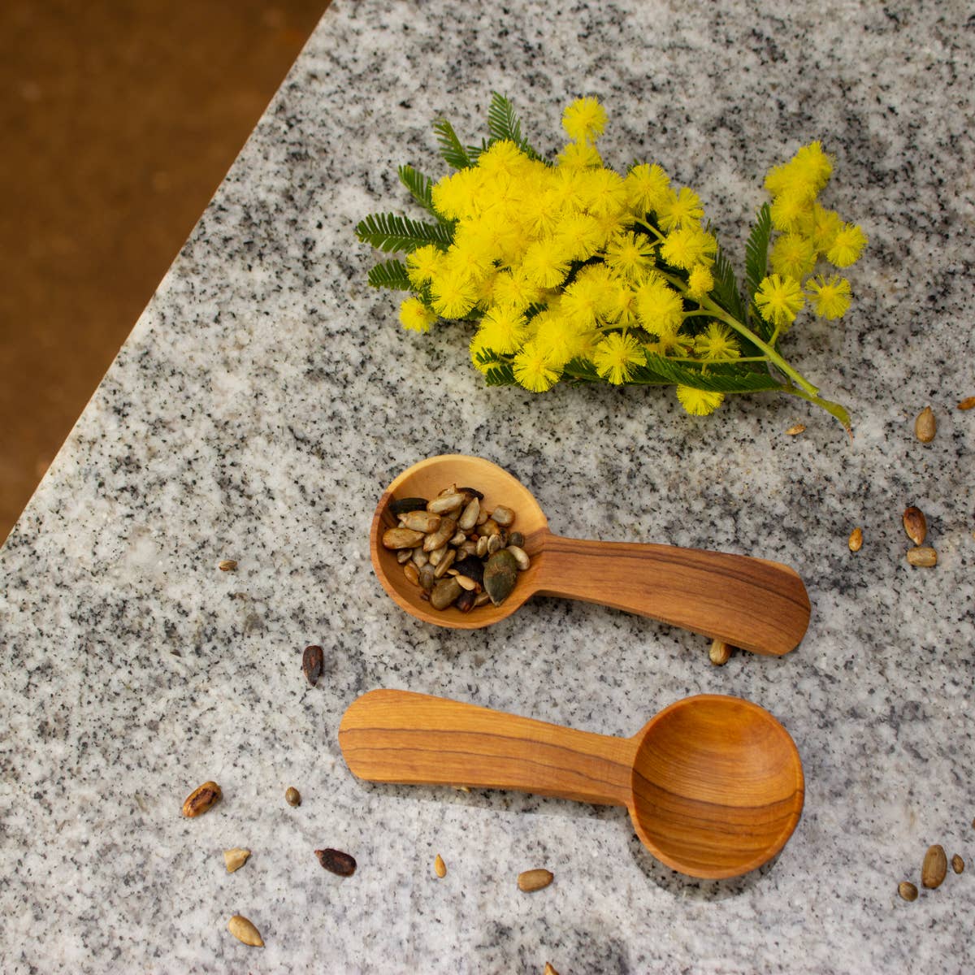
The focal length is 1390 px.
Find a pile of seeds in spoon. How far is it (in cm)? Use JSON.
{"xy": [457, 547], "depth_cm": 32.0}
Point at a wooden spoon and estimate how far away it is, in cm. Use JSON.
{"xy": [658, 772], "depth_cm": 31.1}
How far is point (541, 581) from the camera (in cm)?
31.4
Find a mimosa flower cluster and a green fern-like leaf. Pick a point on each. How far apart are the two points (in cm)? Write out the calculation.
Mimosa flower cluster: pixel (614, 266), depth ≈ 30.3 cm
Green fern-like leaf: pixel (712, 375), depth ≈ 30.8 cm
Offset in the image plane ≈ 3.2 cm
Depth offset = 30.8 - 30.3 = 0.5 cm
Distance = √(offset in the image plane² + depth offset²) = √(3.2² + 0.5²) = 3.2 cm
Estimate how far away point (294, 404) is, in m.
0.337
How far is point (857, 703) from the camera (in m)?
0.320
